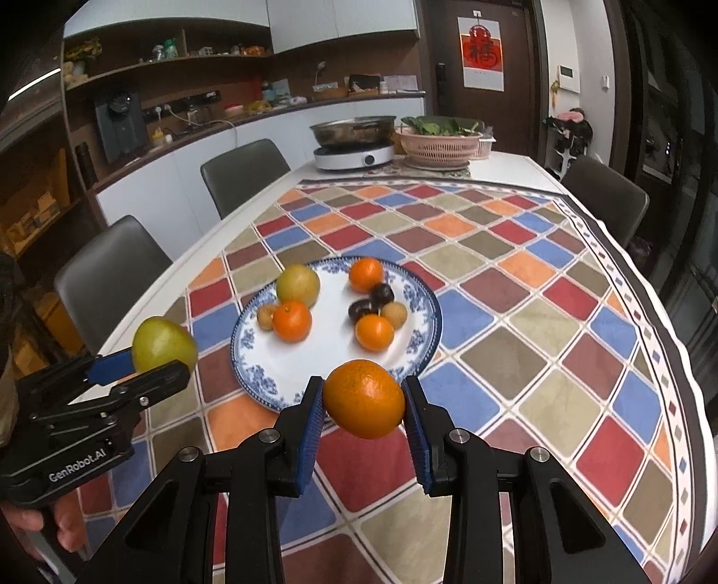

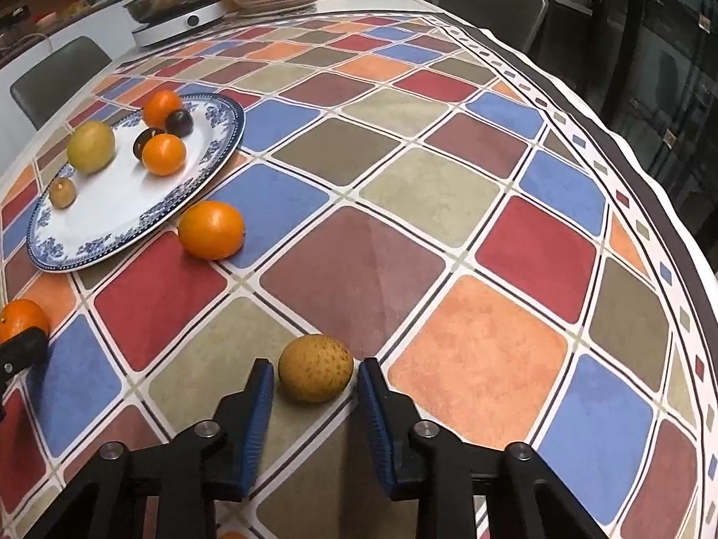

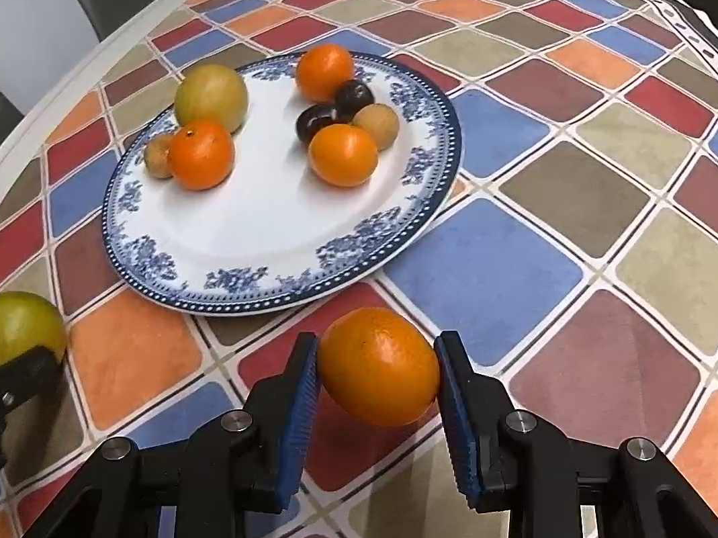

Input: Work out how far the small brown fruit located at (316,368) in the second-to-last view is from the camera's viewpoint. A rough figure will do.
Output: Somewhere near 109 millimetres.
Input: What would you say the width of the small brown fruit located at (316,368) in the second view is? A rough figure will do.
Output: The small brown fruit located at (316,368) in the second view: about 27 millimetres.
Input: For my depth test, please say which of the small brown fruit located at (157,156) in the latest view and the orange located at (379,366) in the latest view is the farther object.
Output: The farther one is the small brown fruit.
